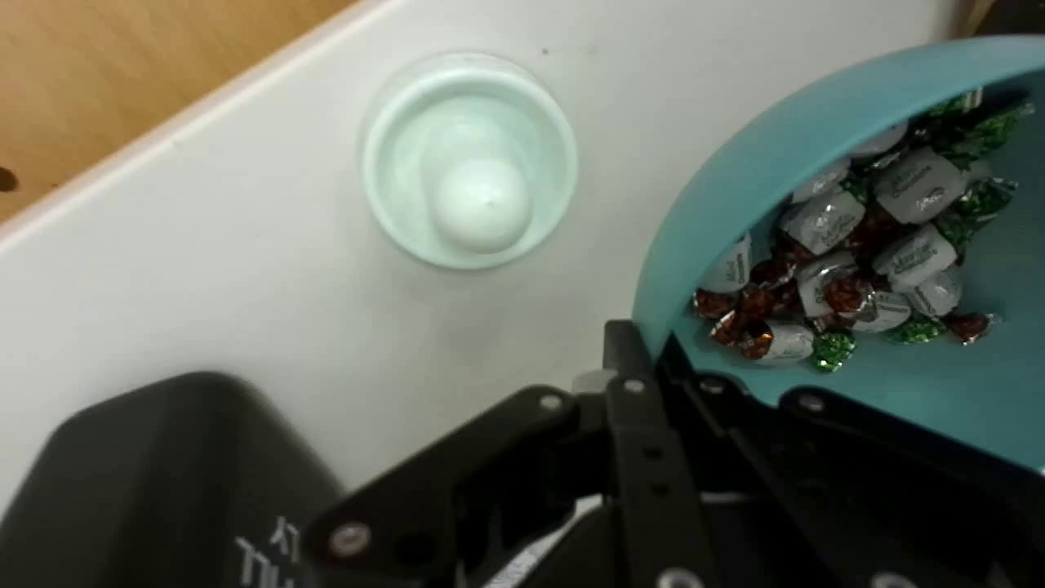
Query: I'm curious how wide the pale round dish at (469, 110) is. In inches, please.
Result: around 3.9 inches
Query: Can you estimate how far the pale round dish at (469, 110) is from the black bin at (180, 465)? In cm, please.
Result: around 20.7 centimeters
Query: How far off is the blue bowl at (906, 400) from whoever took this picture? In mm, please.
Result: around 238 millimeters
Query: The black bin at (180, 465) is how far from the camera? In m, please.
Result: around 0.271 meters
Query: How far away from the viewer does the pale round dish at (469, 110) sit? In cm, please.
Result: around 26.9 centimeters
